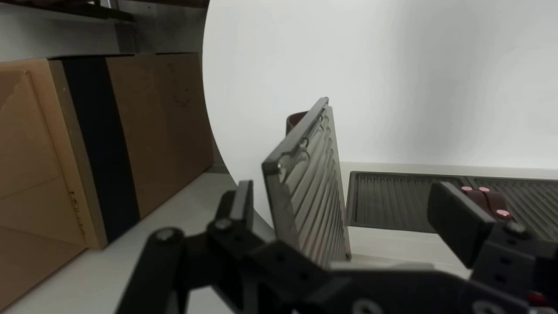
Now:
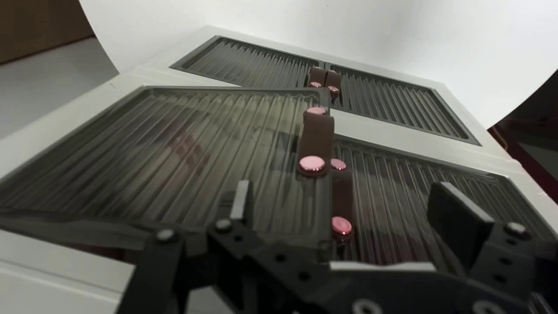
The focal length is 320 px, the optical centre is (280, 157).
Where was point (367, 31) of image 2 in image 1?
[498, 138]
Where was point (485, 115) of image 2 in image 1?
out of view
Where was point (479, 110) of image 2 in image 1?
out of view
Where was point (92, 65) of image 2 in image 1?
[214, 200]
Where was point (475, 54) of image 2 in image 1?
out of view
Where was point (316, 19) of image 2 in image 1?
[442, 138]
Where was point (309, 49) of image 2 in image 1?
[440, 165]
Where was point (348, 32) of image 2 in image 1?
[478, 142]
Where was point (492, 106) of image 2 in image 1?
out of view
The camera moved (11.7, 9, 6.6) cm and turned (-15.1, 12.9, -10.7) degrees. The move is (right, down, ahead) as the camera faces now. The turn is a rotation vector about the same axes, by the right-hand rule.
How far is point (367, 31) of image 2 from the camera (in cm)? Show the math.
Match in image 1: (498, 138)
Lens distortion: small
With the camera's turn undone = (498, 138) rotated by (15.1, -12.9, 10.7) degrees = (418, 90)
Parallax in y = 90 - 31 = 59 px
Pixels from centre = 90 - 157 = -67 px
Depth = (focal length * move down - pixels from centre * move ahead) / parallax = (320 * 9 - (-67) * 6.6) / 59 = (2880 - (-442.2)) / 59 = 3322.2 / 59 = 56.3 cm
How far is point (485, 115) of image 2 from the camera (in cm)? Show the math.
Match in image 1: out of view, so can't triangulate
Depth by eye ~ 60.4 cm
